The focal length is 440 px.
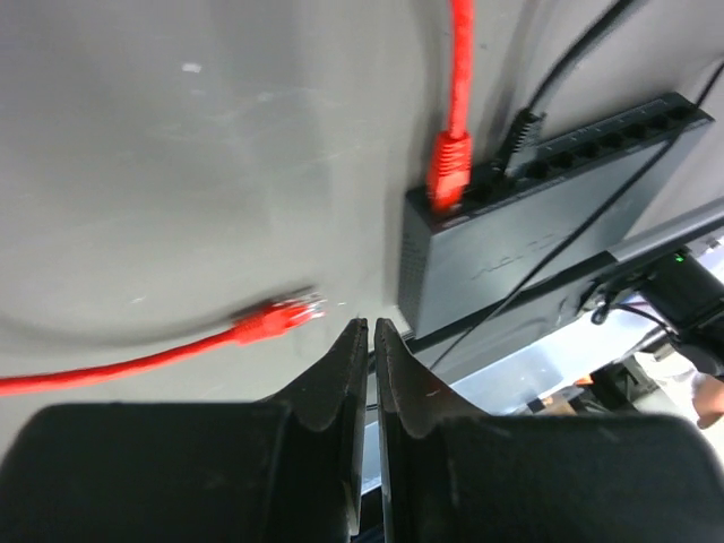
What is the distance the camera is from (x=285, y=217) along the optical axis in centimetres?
16.9

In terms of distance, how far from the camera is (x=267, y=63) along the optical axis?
0.119 metres

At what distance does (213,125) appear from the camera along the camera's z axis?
0.126 metres

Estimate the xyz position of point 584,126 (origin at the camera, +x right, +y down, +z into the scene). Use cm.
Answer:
(10.6, -7.2, 21.5)

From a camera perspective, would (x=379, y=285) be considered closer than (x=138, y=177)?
No

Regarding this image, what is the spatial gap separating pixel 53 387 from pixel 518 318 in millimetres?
354

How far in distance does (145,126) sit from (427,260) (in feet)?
0.400

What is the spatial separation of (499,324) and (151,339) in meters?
0.297

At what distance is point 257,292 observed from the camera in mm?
198

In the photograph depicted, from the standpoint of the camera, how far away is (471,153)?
191mm

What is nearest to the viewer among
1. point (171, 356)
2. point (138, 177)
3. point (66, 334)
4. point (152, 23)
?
point (152, 23)

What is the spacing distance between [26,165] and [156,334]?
9.4cm

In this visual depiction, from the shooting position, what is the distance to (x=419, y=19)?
0.129m

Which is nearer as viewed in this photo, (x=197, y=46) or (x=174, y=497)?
(x=174, y=497)

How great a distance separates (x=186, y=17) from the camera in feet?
0.333

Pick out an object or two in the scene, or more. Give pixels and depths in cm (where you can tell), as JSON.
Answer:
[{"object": "black plug", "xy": [516, 137], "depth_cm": 17.2}, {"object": "switch", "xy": [532, 232], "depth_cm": 22.2}, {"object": "table", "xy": [170, 170], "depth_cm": 13.0}, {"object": "red cable", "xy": [458, 67]}, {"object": "red plug", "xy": [449, 170], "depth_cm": 16.8}]

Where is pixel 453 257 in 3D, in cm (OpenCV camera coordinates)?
(3.9, -0.7, 20.3)

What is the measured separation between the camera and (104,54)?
10.0cm
